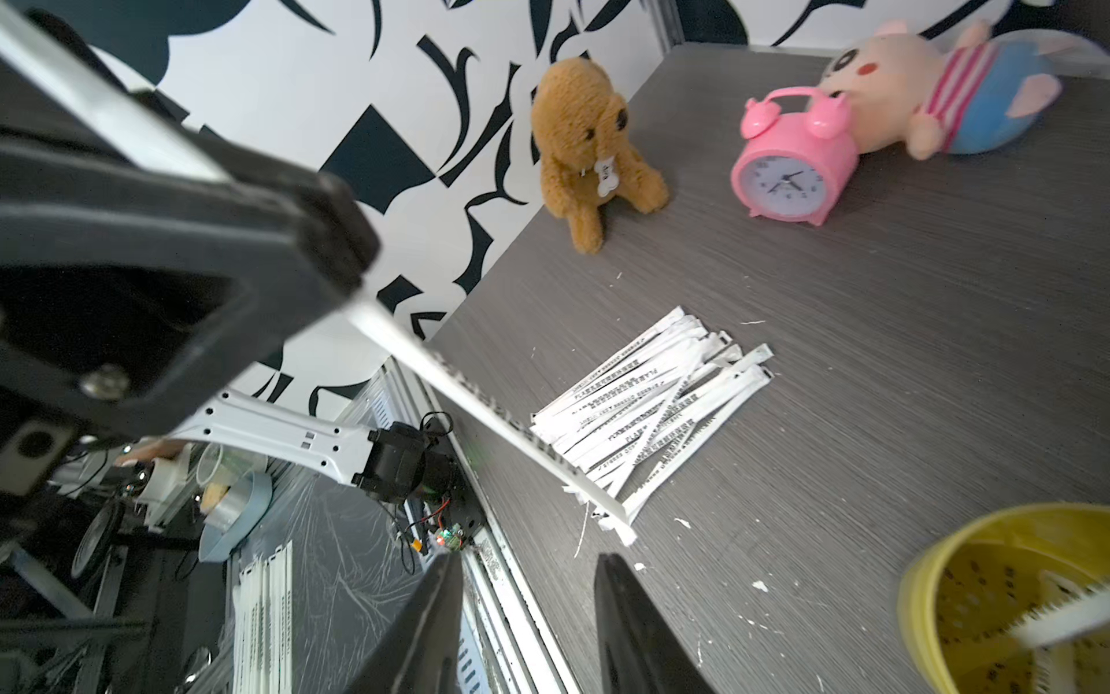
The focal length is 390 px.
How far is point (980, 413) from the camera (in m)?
0.302
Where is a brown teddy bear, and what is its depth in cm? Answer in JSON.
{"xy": [591, 165], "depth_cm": 48.9}
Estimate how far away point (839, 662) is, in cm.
29.2
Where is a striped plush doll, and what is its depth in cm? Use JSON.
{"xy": [957, 102], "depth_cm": 33.4}
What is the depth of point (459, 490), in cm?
55.3
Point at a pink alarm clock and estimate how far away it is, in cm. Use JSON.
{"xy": [799, 157], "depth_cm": 36.5}
